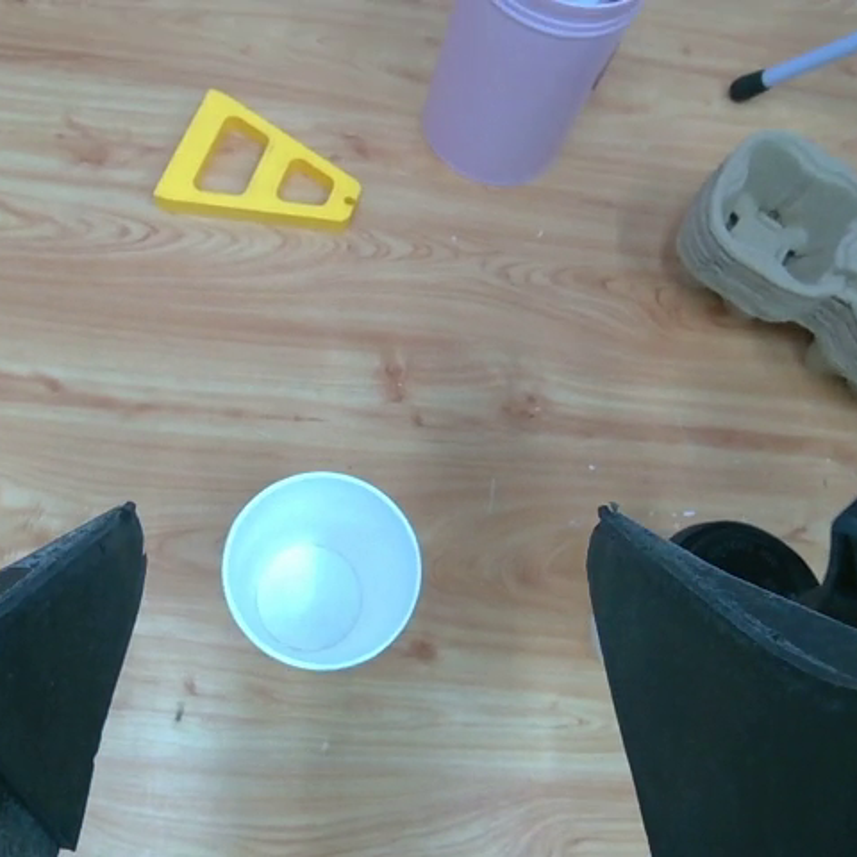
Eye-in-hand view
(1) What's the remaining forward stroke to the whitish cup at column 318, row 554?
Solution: 0.149 meters
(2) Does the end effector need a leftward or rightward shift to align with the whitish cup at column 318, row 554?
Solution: left
